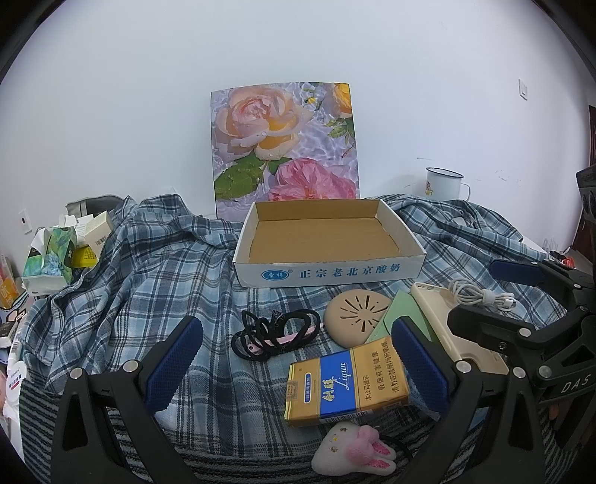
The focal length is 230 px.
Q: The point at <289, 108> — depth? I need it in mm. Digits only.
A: 400
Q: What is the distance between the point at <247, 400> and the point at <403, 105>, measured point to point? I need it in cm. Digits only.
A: 68.4
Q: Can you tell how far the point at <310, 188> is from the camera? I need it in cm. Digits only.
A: 44.4
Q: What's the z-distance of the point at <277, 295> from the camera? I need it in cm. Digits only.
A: 26.5
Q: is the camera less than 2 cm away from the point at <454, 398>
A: Nope.
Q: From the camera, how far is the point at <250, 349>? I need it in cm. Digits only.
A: 19.0
